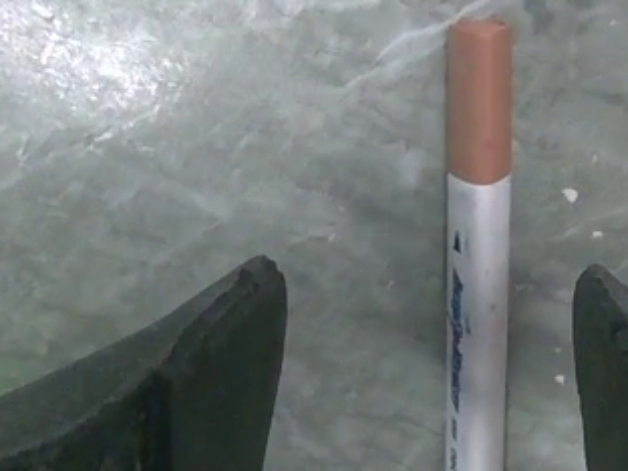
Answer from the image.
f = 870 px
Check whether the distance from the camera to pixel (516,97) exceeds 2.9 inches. yes
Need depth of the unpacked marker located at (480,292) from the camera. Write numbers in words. seven inches
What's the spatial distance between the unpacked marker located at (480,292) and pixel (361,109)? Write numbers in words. two inches
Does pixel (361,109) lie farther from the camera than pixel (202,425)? yes
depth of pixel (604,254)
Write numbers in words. seven inches
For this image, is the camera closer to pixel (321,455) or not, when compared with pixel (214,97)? no
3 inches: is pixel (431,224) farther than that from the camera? yes
